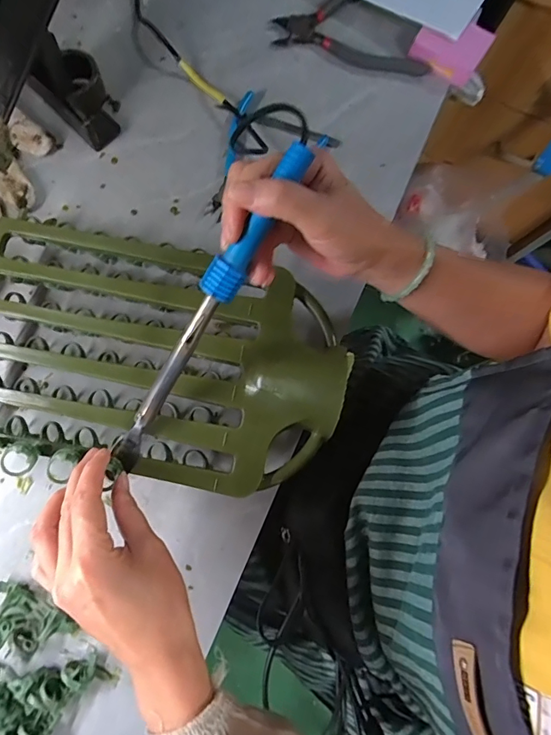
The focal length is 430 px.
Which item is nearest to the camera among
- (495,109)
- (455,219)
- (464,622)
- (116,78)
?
(464,622)

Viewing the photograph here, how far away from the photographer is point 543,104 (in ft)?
2.288

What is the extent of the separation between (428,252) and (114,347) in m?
0.292

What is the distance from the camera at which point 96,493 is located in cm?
28.4

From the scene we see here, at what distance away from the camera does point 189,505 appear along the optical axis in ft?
1.313

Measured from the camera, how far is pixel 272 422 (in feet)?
1.181

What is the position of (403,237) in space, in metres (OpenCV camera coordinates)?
(0.093, -0.096, 0.331)

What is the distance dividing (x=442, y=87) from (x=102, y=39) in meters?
0.391

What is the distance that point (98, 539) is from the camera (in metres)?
0.263

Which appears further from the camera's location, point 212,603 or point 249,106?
point 249,106

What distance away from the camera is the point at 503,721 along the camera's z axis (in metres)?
0.212

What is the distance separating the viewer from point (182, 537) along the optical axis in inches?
15.60

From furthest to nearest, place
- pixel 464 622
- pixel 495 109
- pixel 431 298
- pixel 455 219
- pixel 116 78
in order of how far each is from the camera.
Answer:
pixel 455 219, pixel 495 109, pixel 116 78, pixel 431 298, pixel 464 622

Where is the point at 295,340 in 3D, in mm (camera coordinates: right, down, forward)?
(15, -23, 374)

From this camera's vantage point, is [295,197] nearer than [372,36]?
Yes

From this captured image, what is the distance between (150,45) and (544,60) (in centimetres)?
52.5

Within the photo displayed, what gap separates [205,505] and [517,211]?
788 mm

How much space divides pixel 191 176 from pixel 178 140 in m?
0.050

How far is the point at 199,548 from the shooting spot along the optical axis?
15.63 inches

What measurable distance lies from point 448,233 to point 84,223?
0.694 metres

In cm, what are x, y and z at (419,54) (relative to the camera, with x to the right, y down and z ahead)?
(15.9, -35.0, 50.0)

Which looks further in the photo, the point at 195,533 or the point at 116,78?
the point at 116,78

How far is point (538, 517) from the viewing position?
0.763 ft
